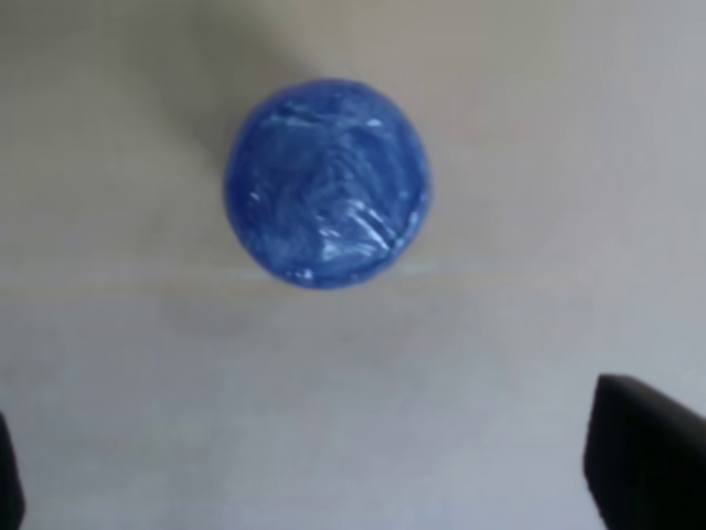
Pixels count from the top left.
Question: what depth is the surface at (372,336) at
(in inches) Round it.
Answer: About 13 in from the camera.

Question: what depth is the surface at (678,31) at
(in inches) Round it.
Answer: About 12 in from the camera.

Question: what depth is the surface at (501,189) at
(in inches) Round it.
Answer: About 13 in from the camera.

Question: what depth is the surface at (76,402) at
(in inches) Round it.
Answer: About 13 in from the camera.

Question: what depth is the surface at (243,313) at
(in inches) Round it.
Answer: About 13 in from the camera.

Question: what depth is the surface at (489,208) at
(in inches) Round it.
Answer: About 13 in from the camera.

